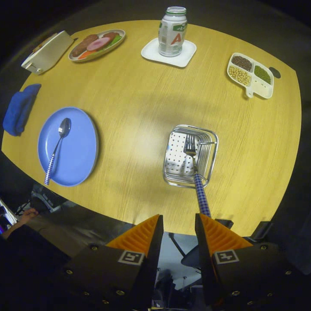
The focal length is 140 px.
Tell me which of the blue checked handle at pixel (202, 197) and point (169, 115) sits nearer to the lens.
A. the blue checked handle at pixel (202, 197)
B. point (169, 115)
A
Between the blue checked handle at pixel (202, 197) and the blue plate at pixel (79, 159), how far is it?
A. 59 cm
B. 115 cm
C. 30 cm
C
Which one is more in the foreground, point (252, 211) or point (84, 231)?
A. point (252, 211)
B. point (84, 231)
A
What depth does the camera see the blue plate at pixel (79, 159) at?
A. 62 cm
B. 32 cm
B
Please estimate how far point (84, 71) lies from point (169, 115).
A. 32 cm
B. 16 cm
A
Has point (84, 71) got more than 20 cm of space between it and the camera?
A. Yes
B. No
A
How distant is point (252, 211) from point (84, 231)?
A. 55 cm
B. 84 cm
A
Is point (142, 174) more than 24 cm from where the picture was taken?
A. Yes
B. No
A
